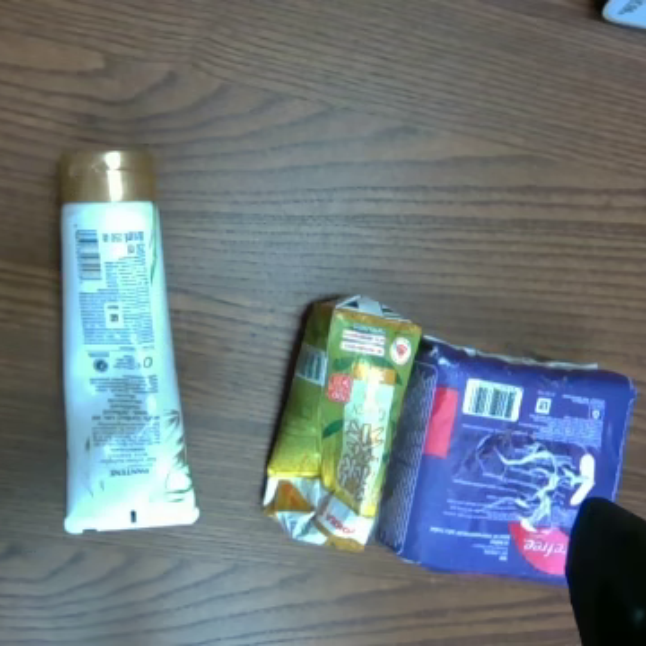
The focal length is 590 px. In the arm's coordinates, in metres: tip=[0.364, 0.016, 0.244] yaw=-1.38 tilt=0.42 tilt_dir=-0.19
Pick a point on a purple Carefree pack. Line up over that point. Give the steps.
Purple Carefree pack: at (514, 422)
Spot straight below the gripper: (180, 352)
Gap right in the image: about 0.178 m
Gap up in the image: about -0.033 m
Image right, in the arm's axes = (cos(yaw), sin(yaw)) = (cos(-1.38), sin(-1.38)) = (0.190, -0.982)
Image up, in the arm's axes = (-sin(yaw), cos(yaw)) = (0.982, 0.190)
Move = gap right * image right + gap up * image up = 0.178 * (0.190, -0.982) + (-0.033) * (0.982, 0.190) = (0.001, -0.181) m
Target = tip + move = (0.364, 0.016) + (0.001, -0.181) = (0.365, -0.165) m
Distance to move = sqrt(0.001^2 + (-0.181)^2) = 0.181 m
Lined up to begin with (within 0.02 m)? 0.181 >= 0.02, so no
